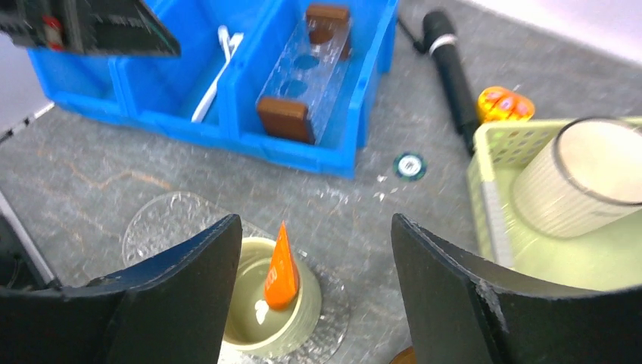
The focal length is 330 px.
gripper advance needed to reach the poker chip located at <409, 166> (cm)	19.0
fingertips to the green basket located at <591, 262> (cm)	33.7
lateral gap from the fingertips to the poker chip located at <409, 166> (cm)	11.2 right
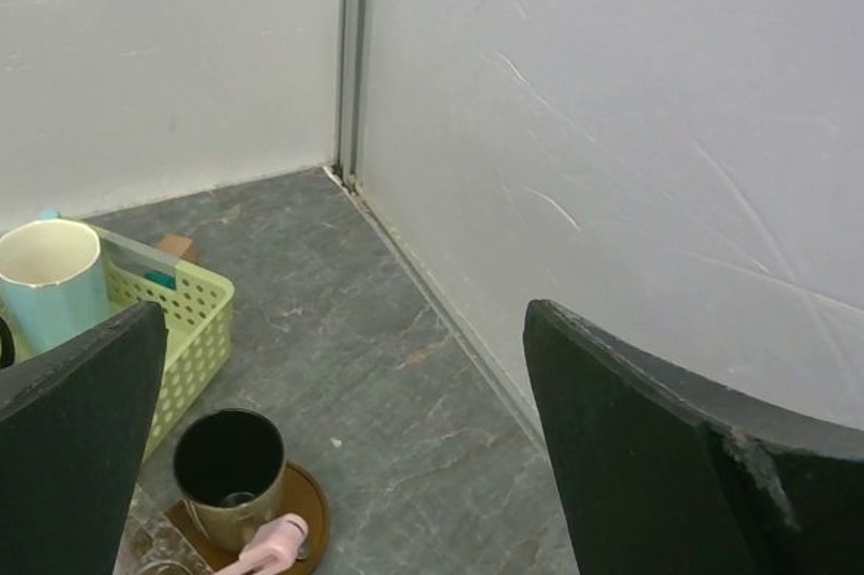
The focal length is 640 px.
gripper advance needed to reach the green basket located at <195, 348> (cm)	16.4
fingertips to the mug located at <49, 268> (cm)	44.1
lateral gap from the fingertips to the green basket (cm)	11.9 left
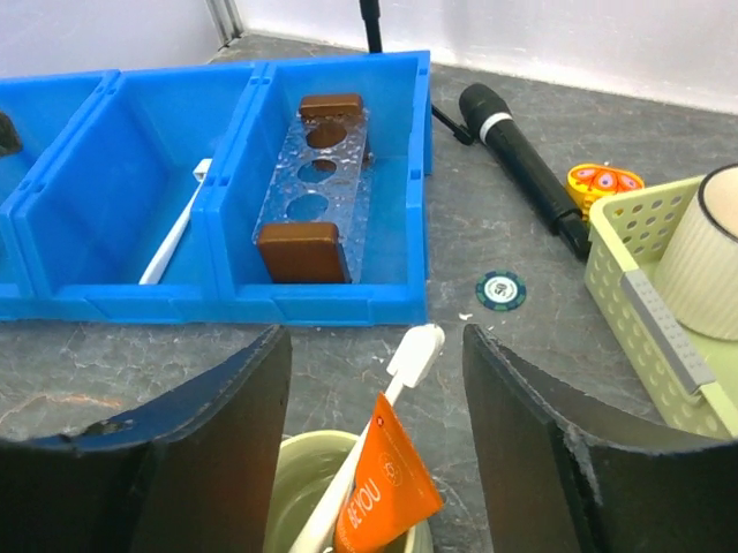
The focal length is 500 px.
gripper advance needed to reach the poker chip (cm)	17.0
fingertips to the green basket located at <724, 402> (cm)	20.8
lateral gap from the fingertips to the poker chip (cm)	9.9 right
